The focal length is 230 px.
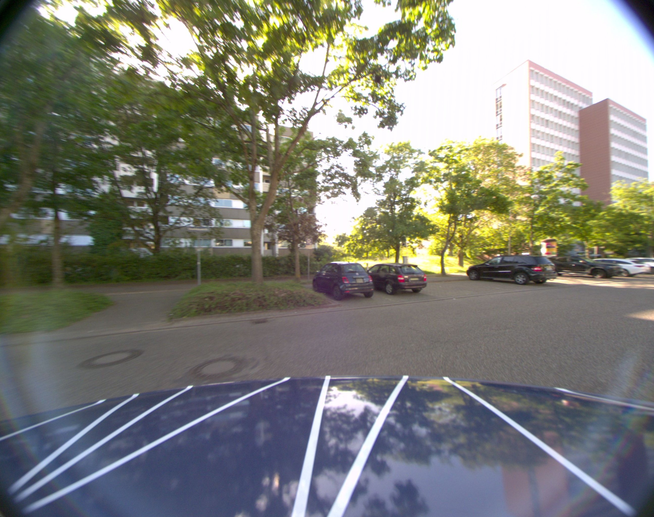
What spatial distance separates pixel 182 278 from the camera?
48.9 feet

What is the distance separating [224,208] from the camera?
3340 cm

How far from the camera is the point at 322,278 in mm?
10177

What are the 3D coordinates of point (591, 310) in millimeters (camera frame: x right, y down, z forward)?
(8283, 1561, 7225)

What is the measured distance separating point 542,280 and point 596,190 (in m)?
73.4

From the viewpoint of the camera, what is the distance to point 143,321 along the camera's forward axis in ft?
21.9

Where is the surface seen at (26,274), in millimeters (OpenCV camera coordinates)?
(-16121, 712, 12266)

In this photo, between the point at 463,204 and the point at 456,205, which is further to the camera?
the point at 463,204

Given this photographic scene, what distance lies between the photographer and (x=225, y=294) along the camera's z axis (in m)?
7.48

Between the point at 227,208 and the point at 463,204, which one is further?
the point at 227,208

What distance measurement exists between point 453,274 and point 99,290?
27408 millimetres

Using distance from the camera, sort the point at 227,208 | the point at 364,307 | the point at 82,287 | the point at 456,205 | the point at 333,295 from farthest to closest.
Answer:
the point at 227,208 → the point at 456,205 → the point at 82,287 → the point at 333,295 → the point at 364,307

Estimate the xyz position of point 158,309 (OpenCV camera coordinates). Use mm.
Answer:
(-6001, 1704, 8104)

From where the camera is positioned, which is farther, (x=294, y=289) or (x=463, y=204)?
(x=463, y=204)

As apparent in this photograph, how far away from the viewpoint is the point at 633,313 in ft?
22.4

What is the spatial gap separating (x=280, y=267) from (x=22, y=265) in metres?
13.8

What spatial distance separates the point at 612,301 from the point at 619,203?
25.8 m

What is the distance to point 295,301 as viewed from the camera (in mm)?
7731

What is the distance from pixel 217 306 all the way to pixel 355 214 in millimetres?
19243

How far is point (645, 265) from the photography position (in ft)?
56.3

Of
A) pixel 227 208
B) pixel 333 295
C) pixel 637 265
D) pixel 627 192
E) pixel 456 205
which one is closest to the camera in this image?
pixel 333 295

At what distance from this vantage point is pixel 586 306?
800 centimetres

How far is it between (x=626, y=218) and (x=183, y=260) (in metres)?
40.4
